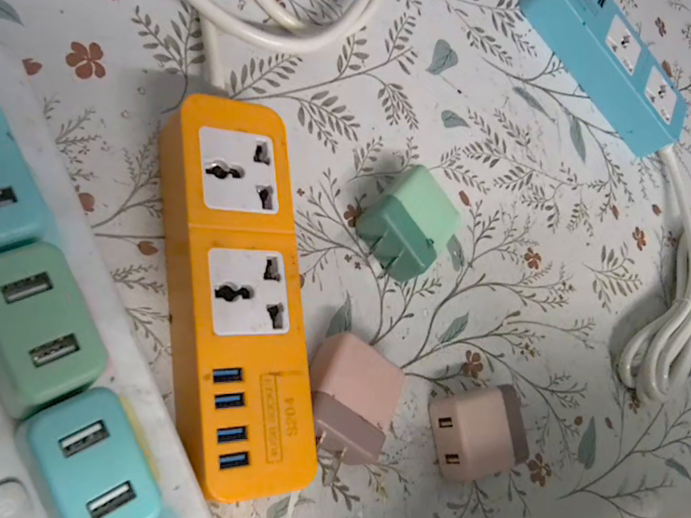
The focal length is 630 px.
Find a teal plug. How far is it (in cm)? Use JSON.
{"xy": [413, 217], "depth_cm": 32.5}
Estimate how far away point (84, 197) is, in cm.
26.1
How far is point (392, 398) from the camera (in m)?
0.30
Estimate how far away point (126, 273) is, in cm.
26.5
